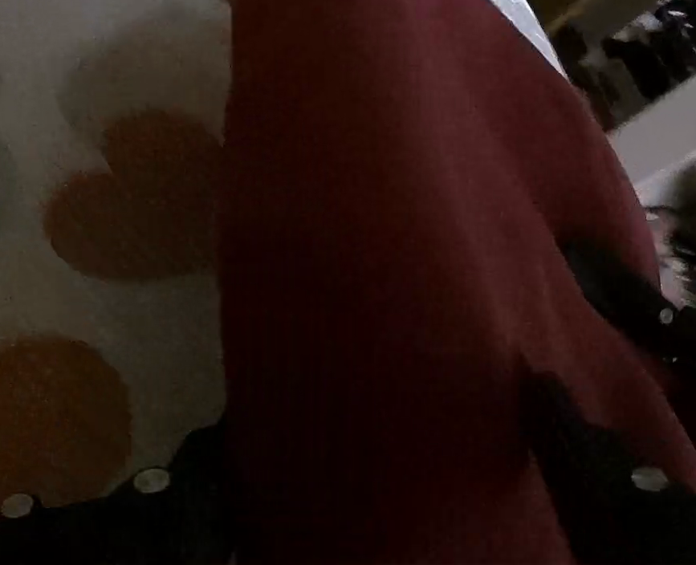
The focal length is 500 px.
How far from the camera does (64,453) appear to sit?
0.135 m

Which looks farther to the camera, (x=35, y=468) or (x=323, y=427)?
(x=35, y=468)

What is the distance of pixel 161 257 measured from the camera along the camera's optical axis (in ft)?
0.594

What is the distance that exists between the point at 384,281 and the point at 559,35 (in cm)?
253.8

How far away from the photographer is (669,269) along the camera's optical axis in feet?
4.258

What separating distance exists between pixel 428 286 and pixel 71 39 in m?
0.208

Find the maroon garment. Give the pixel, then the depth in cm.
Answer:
(404, 233), 11.1 cm

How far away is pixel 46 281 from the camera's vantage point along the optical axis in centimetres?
15.3

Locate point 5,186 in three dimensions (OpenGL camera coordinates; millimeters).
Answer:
(-133, 34, -154)

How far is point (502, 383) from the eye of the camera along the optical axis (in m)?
0.111

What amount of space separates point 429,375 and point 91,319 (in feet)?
0.395

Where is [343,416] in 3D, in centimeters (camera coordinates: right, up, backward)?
(-0.1, -2.8, -10.1)

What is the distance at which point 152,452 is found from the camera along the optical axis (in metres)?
0.152

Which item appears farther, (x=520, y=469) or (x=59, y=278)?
(x=59, y=278)

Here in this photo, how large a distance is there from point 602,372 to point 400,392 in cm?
8.0

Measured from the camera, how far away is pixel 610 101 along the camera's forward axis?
73.10 inches

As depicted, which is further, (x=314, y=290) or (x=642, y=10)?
(x=642, y=10)

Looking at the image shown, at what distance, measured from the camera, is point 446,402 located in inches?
4.14
